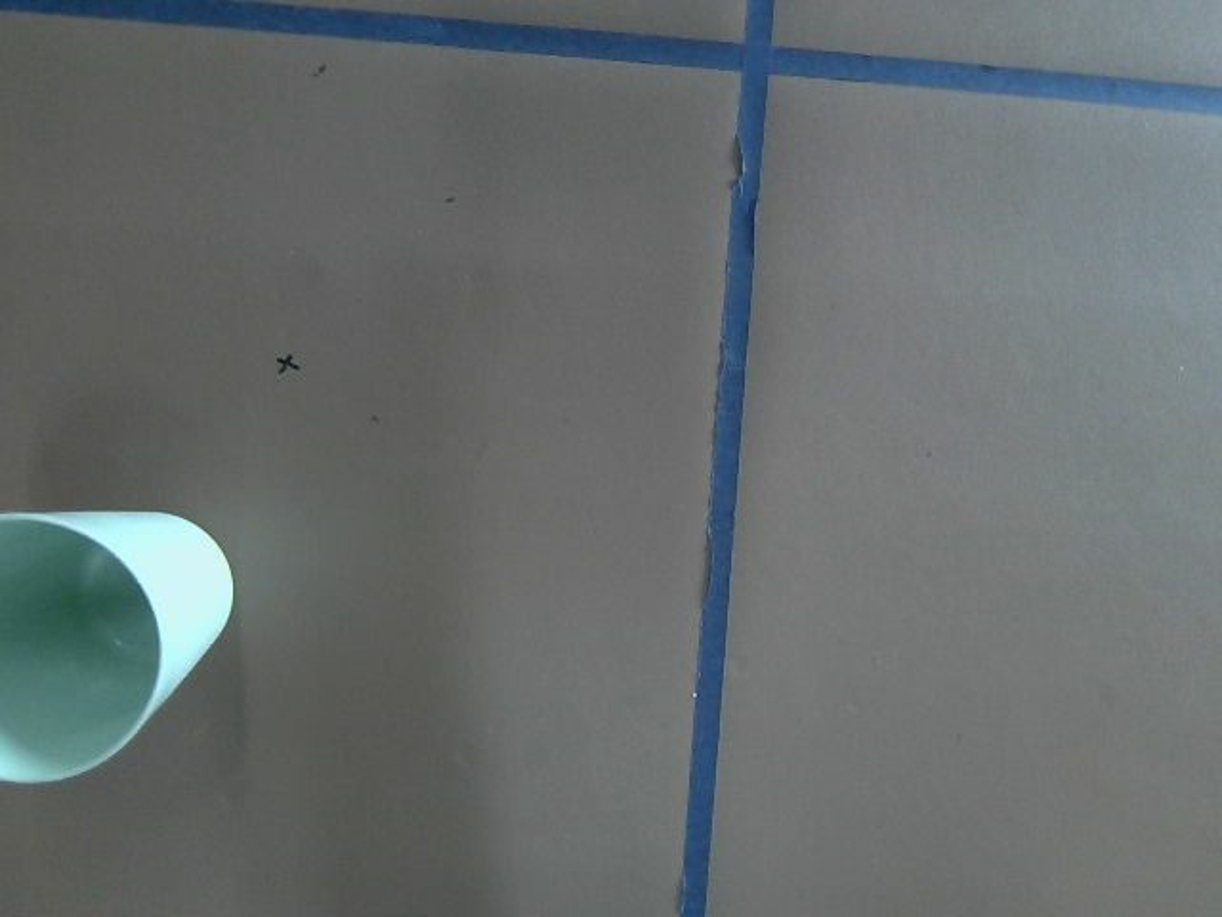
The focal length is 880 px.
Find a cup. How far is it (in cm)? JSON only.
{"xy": [117, 600], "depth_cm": 32.4}
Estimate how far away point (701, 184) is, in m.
0.33
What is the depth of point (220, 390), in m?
0.32
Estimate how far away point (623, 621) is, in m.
0.34
